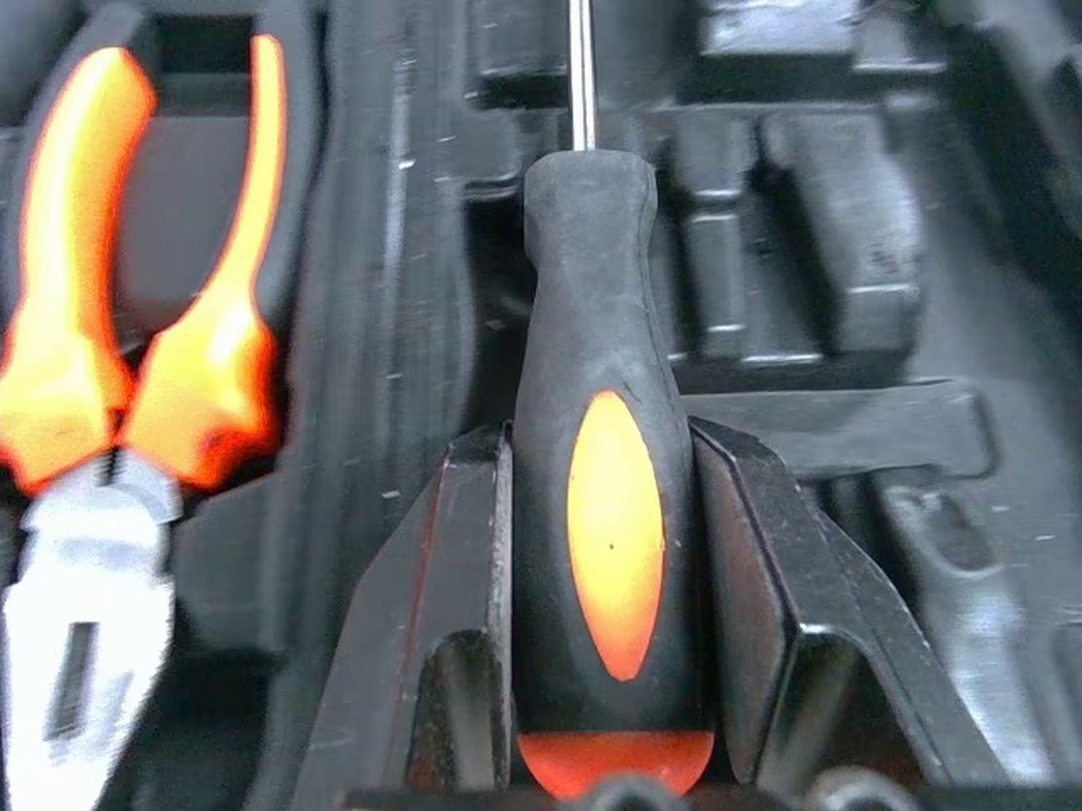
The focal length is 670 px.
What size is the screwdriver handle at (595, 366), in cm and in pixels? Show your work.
Real size ≈ 7.6 cm
Edges: (588, 153), (609, 728)
Size in pixels = √((609 − 588)² + (728 − 153)²) = 575 px
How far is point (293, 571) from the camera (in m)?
0.089
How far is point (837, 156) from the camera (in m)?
0.123
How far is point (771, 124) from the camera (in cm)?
12.7
